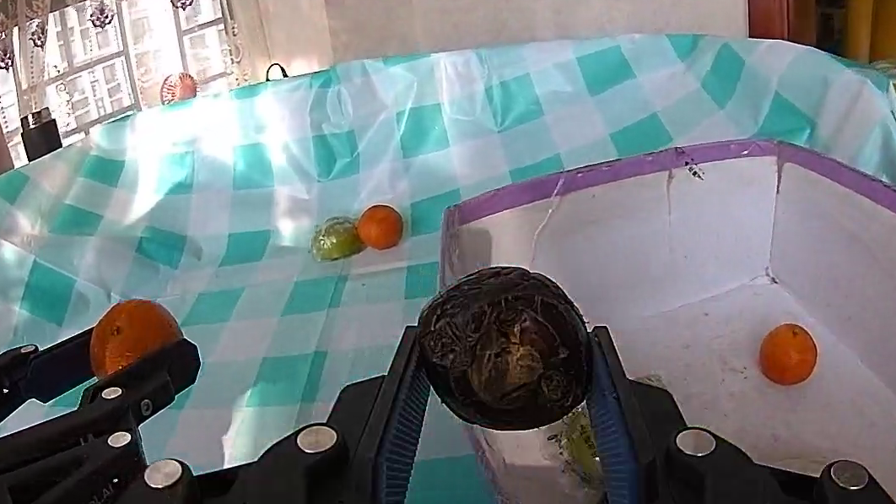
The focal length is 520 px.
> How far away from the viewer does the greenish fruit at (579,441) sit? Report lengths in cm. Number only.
23.0
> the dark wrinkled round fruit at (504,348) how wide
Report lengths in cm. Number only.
3.7
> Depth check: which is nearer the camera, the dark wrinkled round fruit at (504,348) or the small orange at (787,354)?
dark wrinkled round fruit
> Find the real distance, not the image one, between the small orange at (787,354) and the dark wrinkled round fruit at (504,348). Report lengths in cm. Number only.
23.8
